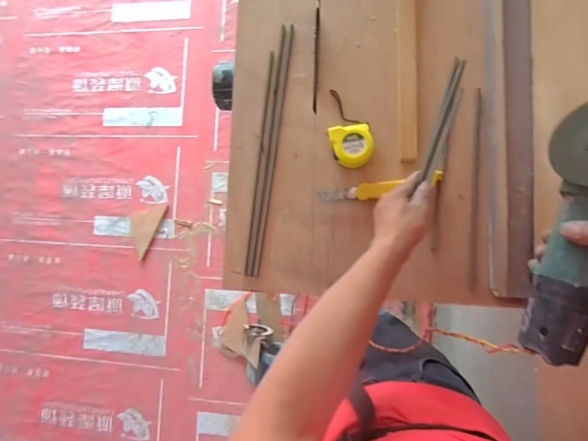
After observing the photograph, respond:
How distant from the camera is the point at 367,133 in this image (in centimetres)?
59.0

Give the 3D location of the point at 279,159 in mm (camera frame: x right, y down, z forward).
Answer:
(-28, -111, 640)

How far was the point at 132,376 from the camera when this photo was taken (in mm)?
1513

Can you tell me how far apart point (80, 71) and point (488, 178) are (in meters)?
1.716

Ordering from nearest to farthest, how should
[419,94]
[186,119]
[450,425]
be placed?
[450,425] → [419,94] → [186,119]

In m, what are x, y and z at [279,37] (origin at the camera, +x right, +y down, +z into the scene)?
(-0.027, -0.340, 0.650)

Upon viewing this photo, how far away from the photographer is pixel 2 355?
160.8 cm

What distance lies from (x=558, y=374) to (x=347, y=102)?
523mm

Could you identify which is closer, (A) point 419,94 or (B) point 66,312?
(A) point 419,94

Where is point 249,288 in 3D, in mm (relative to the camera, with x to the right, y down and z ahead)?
(-82, 124, 635)

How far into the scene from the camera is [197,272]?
150.9 cm

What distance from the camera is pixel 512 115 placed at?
1.934 ft

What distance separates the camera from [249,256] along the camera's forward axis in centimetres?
63.5

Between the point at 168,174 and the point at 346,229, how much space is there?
114.5 cm

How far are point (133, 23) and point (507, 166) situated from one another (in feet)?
5.372

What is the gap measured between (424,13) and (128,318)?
1.552m

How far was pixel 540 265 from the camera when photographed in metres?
0.406

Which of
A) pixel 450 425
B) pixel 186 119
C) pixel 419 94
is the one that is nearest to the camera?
pixel 450 425

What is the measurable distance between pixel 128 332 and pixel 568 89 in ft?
5.418

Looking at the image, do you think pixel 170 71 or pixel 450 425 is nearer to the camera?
pixel 450 425

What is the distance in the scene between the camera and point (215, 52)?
1.455 m

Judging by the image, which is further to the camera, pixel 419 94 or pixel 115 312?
pixel 115 312

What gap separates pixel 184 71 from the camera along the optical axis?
150.8cm
